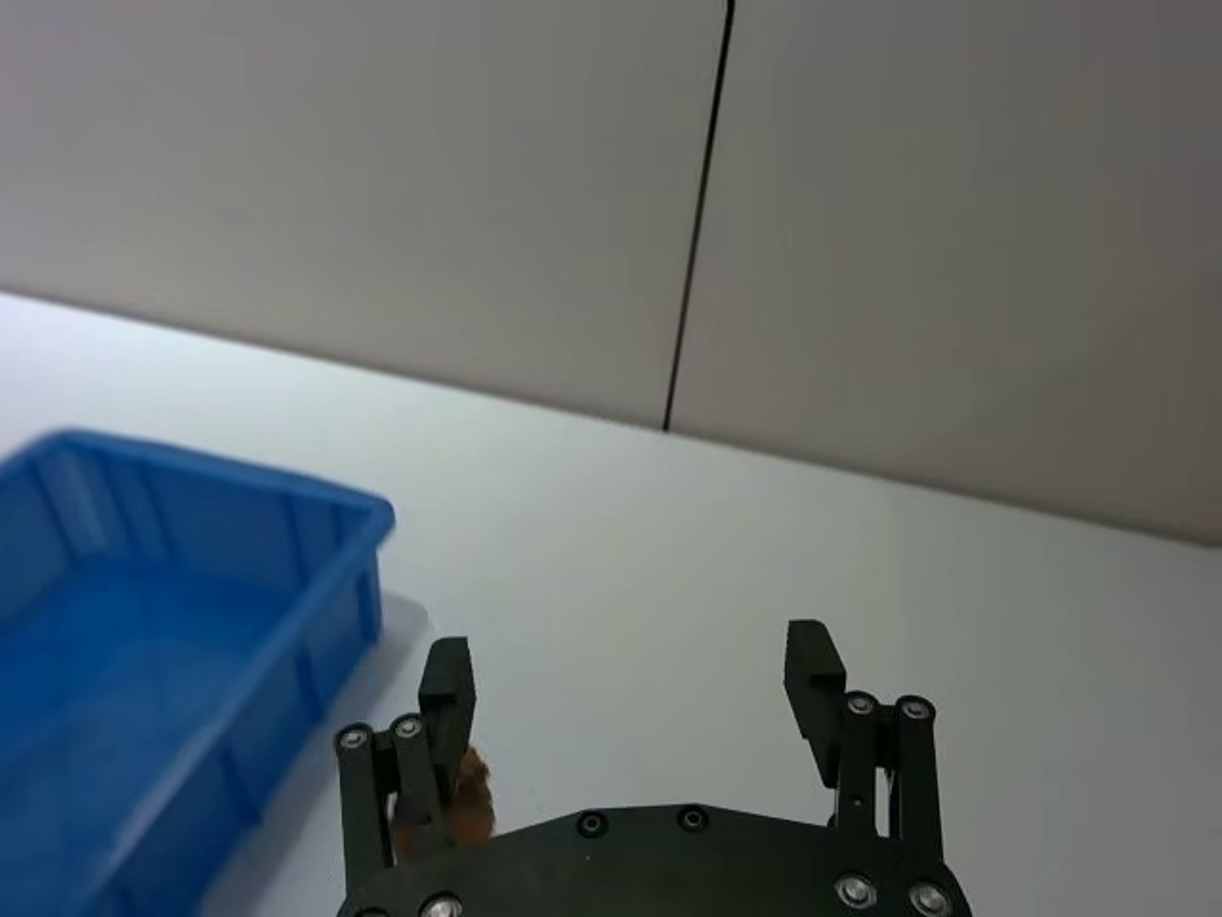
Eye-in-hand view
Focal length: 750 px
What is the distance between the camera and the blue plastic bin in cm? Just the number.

35

